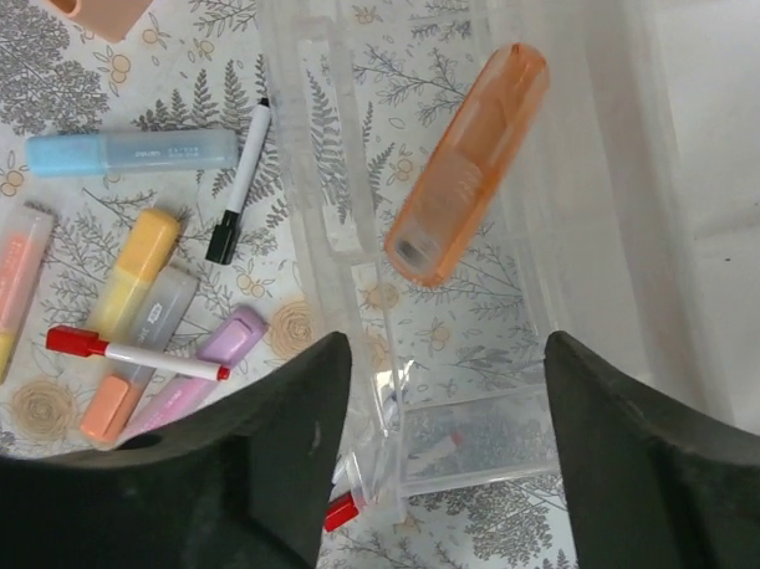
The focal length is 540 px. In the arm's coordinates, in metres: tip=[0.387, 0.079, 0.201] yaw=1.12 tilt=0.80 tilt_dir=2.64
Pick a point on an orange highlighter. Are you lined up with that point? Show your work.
Orange highlighter: pixel (442, 214)
Spot straight below the gripper: (433, 282)
Offset right in the picture ≈ 0.000 m
Offset up in the picture ≈ 0.037 m
Picture right, in the arm's axes = (cos(yaw), sin(yaw)) = (cos(1.12), sin(1.12)) = (0.436, 0.900)
Picture up, in the arm's axes = (-sin(yaw), cos(yaw)) = (-0.900, 0.436)
Move = offset right × picture right + offset up × picture up = 0.000 × (0.436, 0.900) + 0.037 × (-0.900, 0.436) = (-0.033, 0.016) m
Goal = tip + move = (0.387, 0.079) + (-0.033, 0.016) = (0.354, 0.095) m
Distance to move = √((-0.033)² + 0.016²) = 0.037 m
Lined up (within 0.02 m)? 0.037 ≥ 0.02, so no
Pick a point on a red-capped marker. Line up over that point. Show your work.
Red-capped marker: pixel (69, 339)
Spot straight below the gripper: (433, 282)
Offset right in the picture ≈ -0.214 m
Offset up in the picture ≈ -0.028 m
Picture right, in the arm's axes = (cos(yaw), sin(yaw)) = (cos(1.12), sin(1.12)) = (0.436, 0.900)
Picture up, in the arm's axes = (-sin(yaw), cos(yaw)) = (-0.900, 0.436)
Move = offset right × picture right + offset up × picture up = -0.214 × (0.436, 0.900) + (-0.028) × (-0.900, 0.436) = (-0.068, -0.205) m
Goal = tip + move = (0.387, 0.079) + (-0.068, -0.205) = (0.319, -0.126) m
Distance to move = √((-0.068)² + (-0.205)²) = 0.216 m
Lined up before the move (within 0.02 m)? 0.216 ≥ 0.02, so no
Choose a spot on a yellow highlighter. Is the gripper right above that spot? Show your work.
Yellow highlighter: pixel (156, 227)
Spot straight below the gripper: (433, 282)
Offset right in the picture ≈ -0.164 m
Offset up in the picture ≈ 0.036 m
Picture right, in the arm's axes = (cos(yaw), sin(yaw)) = (cos(1.12), sin(1.12)) = (0.436, 0.900)
Picture up, in the arm's axes = (-sin(yaw), cos(yaw)) = (-0.900, 0.436)
Move = offset right × picture right + offset up × picture up = -0.164 × (0.436, 0.900) + 0.036 × (-0.900, 0.436) = (-0.104, -0.132) m
Goal = tip + move = (0.387, 0.079) + (-0.104, -0.132) = (0.283, -0.053) m
Distance to move = √((-0.104)² + (-0.132)²) = 0.168 m
Lined up (within 0.02 m)? 0.168 ≥ 0.02, so no
